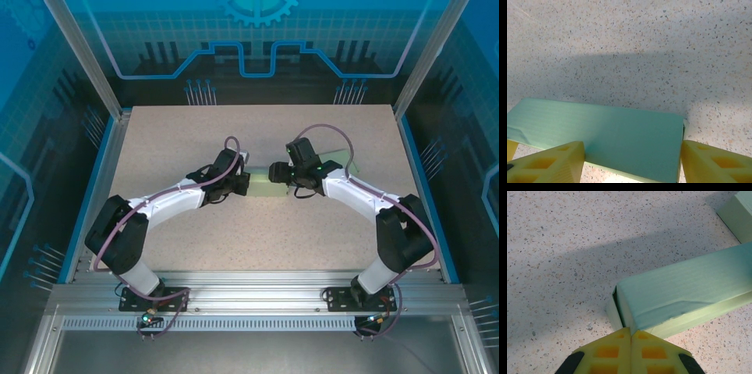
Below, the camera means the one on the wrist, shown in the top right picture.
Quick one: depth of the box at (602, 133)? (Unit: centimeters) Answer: Approximately 10.2 centimeters.
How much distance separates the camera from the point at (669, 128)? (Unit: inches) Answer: The camera is 3.7 inches from the point at (669, 128).
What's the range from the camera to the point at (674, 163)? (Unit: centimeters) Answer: Its depth is about 8.0 centimeters.
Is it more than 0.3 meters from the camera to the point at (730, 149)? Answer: No
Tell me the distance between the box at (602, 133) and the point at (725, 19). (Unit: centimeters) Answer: Around 20.0 centimeters, point to point.
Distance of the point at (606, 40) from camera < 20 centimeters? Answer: No
